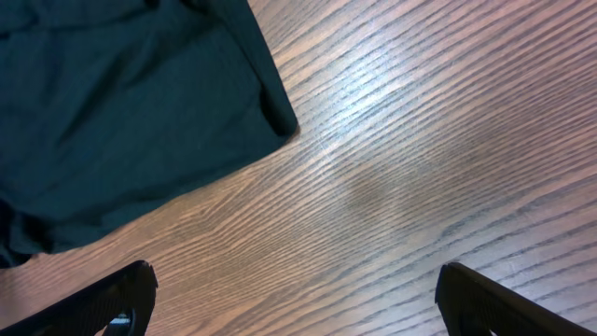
- In this wrist-cam shot, is the dark cloth @ (145,107) right of the fingers? (Y/N)
- N
- Along the approach direction, how far must the gripper still advance to reach the dark cloth @ (145,107)? [inches]
- Roughly 7.7 in
- I'd like to know the vertical offset, gripper frame, from my fingers' line to the dark cloth @ (145,107). [inches]
- Up: 0.3 in
